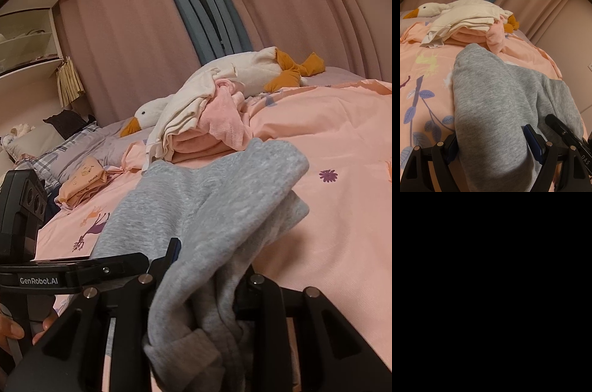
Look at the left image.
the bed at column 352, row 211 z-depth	14.1 cm
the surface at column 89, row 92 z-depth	123.7 cm
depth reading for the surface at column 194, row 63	97.4 cm
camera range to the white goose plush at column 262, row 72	52.2 cm
